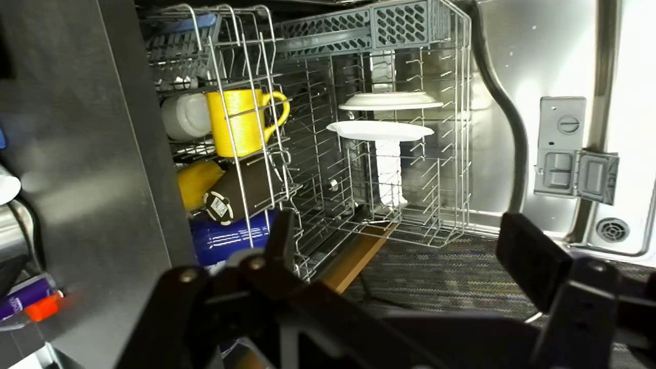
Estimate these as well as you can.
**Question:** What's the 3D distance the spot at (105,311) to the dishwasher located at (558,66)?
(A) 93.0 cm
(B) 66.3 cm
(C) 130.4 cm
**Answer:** (A) 93.0 cm

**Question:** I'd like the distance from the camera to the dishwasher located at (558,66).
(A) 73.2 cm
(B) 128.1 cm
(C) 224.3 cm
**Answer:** (A) 73.2 cm

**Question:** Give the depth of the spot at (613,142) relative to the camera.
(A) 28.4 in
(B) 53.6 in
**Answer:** (A) 28.4 in

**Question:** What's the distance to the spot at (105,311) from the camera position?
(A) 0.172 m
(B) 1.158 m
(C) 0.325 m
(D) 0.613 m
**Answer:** (D) 0.613 m

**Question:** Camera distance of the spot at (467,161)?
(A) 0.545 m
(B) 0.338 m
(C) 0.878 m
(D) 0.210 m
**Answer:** (C) 0.878 m

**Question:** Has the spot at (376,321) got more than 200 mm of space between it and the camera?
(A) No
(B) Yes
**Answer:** (A) No

